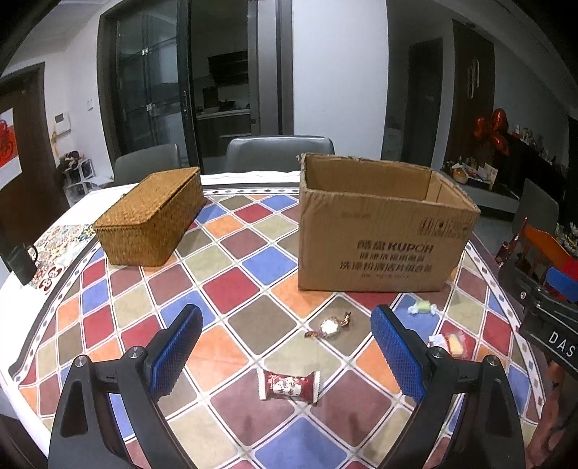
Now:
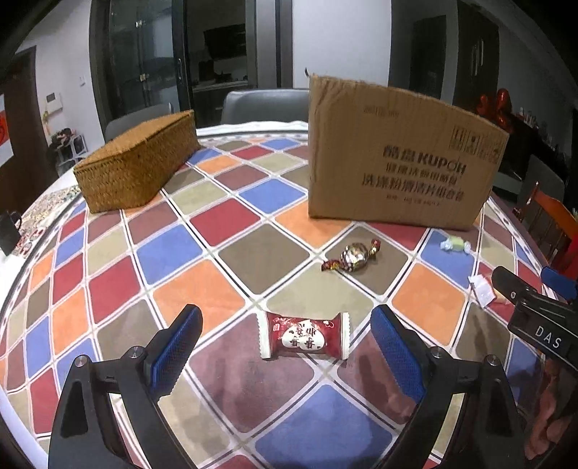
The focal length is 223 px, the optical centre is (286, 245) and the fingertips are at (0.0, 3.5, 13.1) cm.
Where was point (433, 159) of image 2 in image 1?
[402, 246]
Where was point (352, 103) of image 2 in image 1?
[331, 211]
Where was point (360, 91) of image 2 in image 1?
[338, 200]
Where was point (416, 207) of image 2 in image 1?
[388, 280]
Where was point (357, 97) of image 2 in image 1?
[335, 206]
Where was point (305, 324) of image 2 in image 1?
[289, 379]
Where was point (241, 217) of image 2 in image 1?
[244, 287]
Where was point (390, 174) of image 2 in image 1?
[363, 260]
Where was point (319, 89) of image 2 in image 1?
[304, 200]
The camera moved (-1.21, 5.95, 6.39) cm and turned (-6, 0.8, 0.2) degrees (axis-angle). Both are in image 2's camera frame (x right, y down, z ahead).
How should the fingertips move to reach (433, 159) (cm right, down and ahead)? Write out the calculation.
Same point in image 1: (402, 246)
Lens distortion: too large to triangulate
Depth by eye ≈ 17.1 cm
Right of the camera ≈ 14.4 cm
Down from the camera ≈ -8.4 cm
From the fingertips = (right, down, depth) - fingertips = (14.4, -8.4, 17.1) - (0.0, 3.5, 13.1) = (14.4, -11.9, 4.0) cm
Between the fingers? no
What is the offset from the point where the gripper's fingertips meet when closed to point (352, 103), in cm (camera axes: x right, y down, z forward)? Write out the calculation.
Same point in image 1: (331, 211)
Lens distortion: too large to triangulate
Depth by eye ≈ 14.9 cm
Right of the camera ≈ 5.4 cm
Down from the camera ≈ -11.6 cm
From the fingertips = (right, down, depth) - fingertips = (5.4, -11.6, 14.9) - (0.0, 3.5, 13.1) = (5.4, -15.1, 1.8) cm
Between the fingers? no
